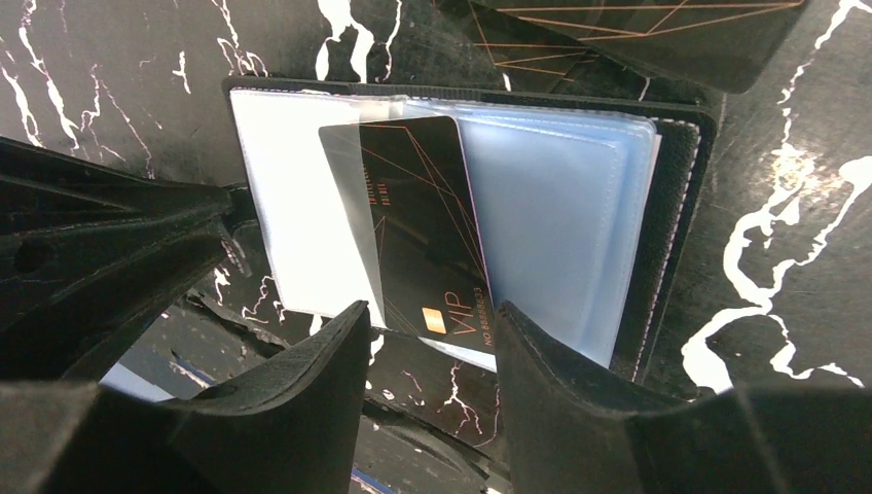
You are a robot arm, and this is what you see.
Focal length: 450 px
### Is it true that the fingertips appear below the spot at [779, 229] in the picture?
yes

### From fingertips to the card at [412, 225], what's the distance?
2.8 centimetres

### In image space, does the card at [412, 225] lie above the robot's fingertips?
yes

